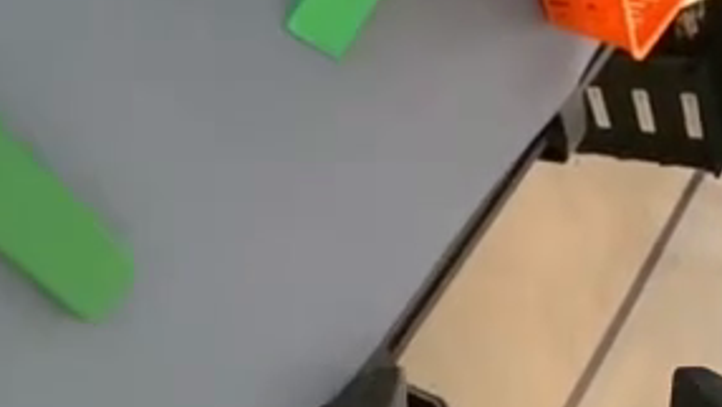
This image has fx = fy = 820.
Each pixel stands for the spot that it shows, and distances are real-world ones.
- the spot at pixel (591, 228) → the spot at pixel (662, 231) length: 1.4 feet.
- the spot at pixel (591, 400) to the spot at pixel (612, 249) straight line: 1.4 feet.
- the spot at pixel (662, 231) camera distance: 7.4 feet.
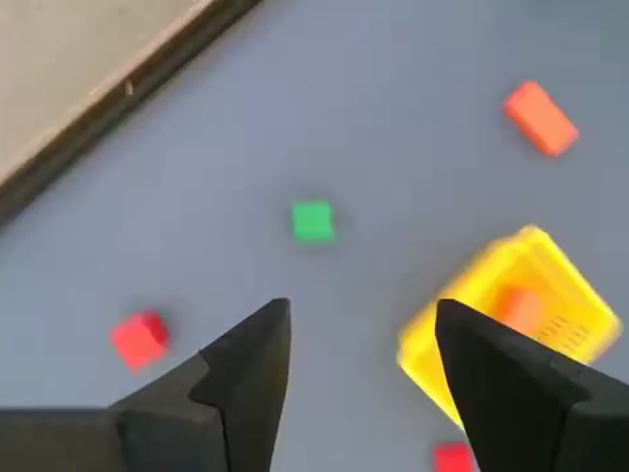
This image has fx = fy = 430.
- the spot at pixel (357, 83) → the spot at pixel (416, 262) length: 0.5 feet.
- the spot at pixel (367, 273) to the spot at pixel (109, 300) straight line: 0.7 feet.
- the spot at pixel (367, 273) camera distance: 1.2 feet.
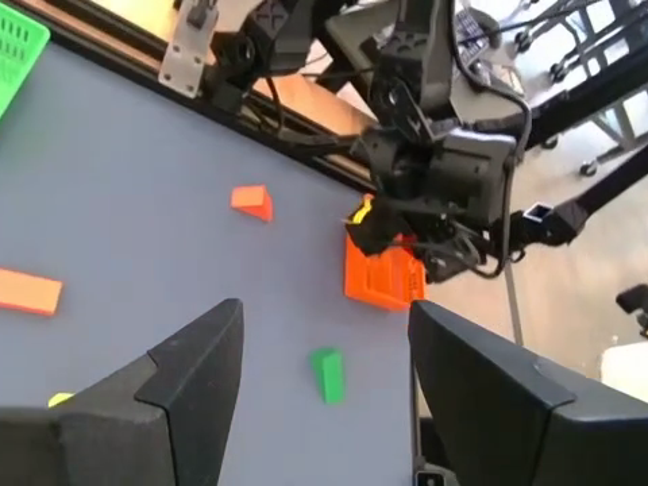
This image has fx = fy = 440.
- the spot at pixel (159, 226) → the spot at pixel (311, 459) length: 1.0 feet.
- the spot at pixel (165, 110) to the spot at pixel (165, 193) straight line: 0.4 feet.
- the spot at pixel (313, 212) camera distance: 2.1 feet.
